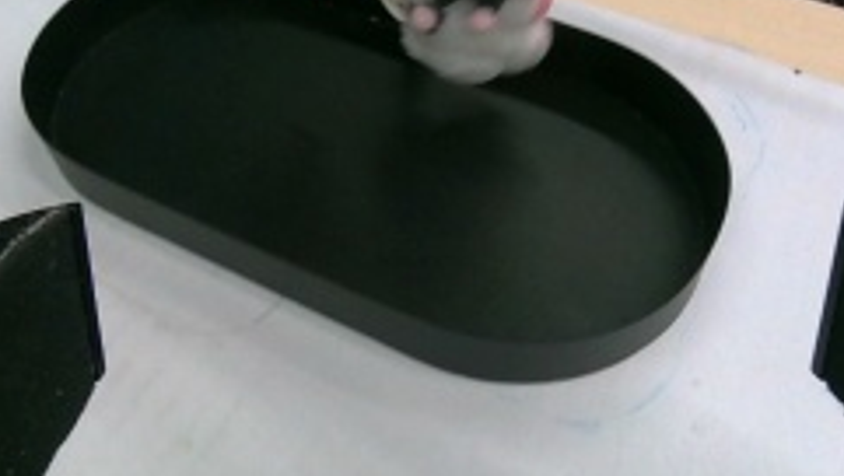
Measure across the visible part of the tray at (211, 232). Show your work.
True span ≈ 29.5 cm
Edges: (36, 41), (701, 262)
Span in pixels = √((701 − 36)² + (262 − 41)²) = 701 px
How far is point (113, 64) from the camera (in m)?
0.369
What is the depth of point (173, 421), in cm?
25.6
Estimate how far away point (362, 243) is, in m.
0.294
